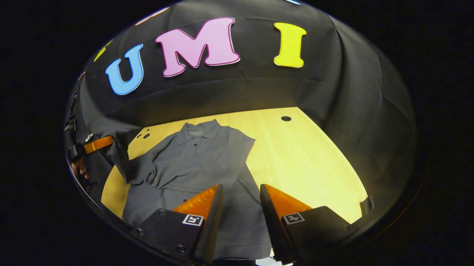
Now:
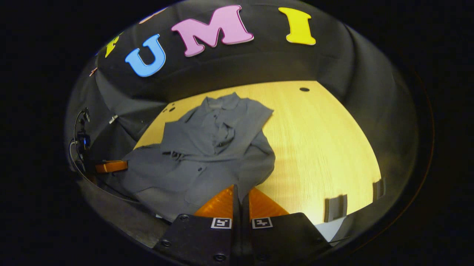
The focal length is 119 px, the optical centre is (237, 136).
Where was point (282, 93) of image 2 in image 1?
[262, 121]
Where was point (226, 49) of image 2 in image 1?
[207, 71]
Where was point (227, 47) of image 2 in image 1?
[209, 69]
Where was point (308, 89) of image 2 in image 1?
[290, 118]
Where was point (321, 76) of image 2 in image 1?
[303, 101]
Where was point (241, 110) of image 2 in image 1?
[222, 139]
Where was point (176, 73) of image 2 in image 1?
[155, 95]
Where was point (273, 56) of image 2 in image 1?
[254, 82]
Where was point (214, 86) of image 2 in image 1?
[191, 113]
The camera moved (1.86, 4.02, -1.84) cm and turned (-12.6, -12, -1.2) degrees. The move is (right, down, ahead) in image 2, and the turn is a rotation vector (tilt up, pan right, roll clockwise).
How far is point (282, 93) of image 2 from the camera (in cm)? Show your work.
Match in image 1: (262, 121)
Lens distortion: too large to triangulate
Depth ≈ 54.7 cm
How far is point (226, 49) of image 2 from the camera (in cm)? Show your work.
Match in image 1: (207, 71)
Lens distortion: too large to triangulate
Depth ≈ 41.3 cm
